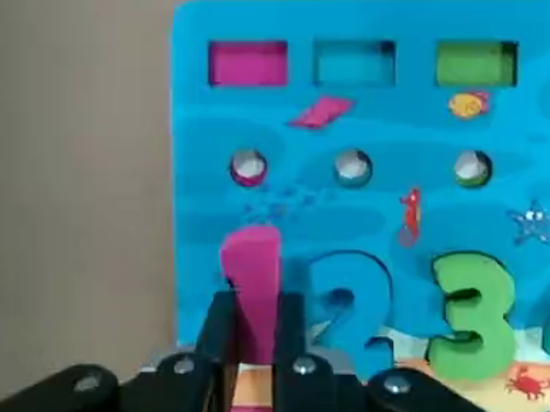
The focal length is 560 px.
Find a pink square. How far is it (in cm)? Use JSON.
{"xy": [238, 63], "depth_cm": 17.5}
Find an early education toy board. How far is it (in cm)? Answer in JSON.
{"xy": [492, 181], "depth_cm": 17.4}
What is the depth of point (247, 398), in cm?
18.3
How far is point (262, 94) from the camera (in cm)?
17.5
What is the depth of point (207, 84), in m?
0.175
